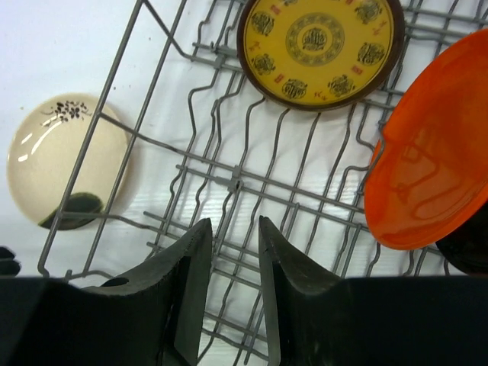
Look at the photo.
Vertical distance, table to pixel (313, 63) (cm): 2.0
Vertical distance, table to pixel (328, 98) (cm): 2.1
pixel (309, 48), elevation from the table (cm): 2.1
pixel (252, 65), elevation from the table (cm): 2.3
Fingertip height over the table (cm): 14.6
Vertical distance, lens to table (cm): 29.3
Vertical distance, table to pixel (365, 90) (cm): 2.5
